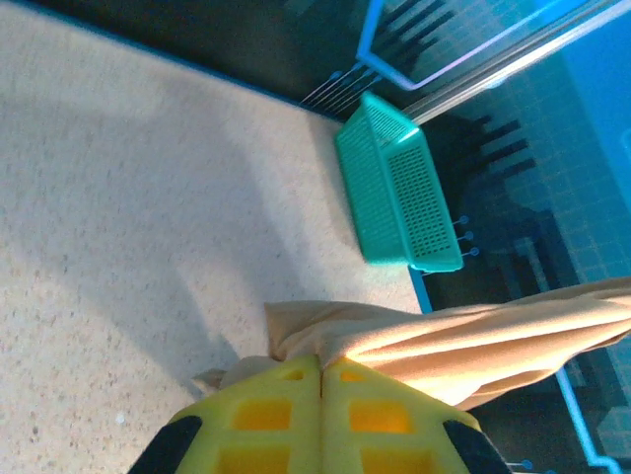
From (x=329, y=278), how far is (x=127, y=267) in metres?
0.326

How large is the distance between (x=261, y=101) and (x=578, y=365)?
2.482 feet

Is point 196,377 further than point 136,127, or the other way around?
point 136,127

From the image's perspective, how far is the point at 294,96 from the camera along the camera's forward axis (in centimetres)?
72.1

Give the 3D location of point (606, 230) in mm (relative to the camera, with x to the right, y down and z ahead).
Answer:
(528, -11, 687)

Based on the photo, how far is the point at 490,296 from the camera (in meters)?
0.817

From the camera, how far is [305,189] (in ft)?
2.161

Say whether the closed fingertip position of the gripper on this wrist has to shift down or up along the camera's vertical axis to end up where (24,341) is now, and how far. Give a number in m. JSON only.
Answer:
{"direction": "down", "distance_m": 0.050}

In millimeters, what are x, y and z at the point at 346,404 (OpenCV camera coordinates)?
(6, 30, 68)

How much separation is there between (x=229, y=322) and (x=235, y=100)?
345mm

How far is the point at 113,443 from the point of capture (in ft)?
1.072

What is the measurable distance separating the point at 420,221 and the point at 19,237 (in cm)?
73.9

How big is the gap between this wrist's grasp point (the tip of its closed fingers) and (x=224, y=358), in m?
0.373

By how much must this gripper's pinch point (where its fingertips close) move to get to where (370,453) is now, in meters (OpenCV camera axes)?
(0.007, -0.002, -0.036)

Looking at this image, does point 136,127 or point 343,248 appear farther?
point 343,248

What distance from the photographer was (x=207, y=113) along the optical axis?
542mm

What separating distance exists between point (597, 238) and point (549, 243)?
0.078 m

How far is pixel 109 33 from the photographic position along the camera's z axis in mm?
466

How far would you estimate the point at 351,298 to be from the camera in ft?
2.159

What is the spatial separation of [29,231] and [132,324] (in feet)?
0.400

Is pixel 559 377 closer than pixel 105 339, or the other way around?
pixel 105 339

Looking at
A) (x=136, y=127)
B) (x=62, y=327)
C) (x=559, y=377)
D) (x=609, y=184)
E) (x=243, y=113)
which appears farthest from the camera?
(x=559, y=377)

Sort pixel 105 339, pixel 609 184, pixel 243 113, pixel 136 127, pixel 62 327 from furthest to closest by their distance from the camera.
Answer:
pixel 609 184, pixel 243 113, pixel 136 127, pixel 105 339, pixel 62 327

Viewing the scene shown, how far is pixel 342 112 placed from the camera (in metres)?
0.827

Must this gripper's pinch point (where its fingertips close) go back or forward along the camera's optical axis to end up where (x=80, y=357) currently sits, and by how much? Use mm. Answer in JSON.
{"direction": "forward", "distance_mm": 236}

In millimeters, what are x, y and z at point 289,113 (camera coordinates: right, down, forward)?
(-48, -225, 701)

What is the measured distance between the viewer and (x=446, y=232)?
0.840 meters
